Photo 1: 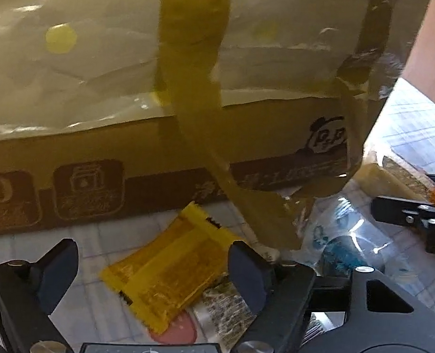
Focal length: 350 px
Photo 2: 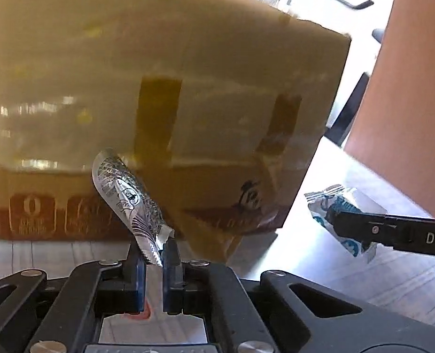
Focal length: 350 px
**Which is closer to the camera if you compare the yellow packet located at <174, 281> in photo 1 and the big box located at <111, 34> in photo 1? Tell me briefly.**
The big box is closer to the camera.

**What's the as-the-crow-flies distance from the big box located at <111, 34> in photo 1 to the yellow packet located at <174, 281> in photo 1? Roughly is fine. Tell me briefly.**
Looks like 13 centimeters.

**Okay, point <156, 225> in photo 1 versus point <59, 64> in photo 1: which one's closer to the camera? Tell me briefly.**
Point <59, 64> in photo 1 is closer.

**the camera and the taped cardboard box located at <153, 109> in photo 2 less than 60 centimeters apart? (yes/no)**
Yes

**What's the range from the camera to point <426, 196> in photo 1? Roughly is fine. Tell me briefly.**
Estimated at 27 centimeters.

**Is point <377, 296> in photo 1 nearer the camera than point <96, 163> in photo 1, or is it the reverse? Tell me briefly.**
Point <377, 296> in photo 1 is closer to the camera.

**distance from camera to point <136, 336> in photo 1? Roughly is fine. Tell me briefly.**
Somewhere near 16 centimeters.

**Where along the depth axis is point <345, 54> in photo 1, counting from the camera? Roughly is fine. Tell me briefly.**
It's 18 centimeters away.

